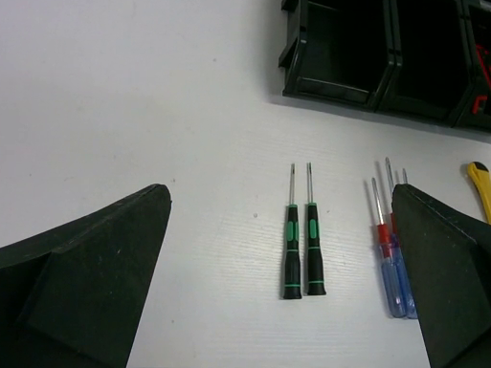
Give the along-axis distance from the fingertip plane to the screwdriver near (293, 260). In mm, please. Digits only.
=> 73
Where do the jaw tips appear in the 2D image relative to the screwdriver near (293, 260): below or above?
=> above
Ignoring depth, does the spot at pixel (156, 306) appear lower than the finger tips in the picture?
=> yes
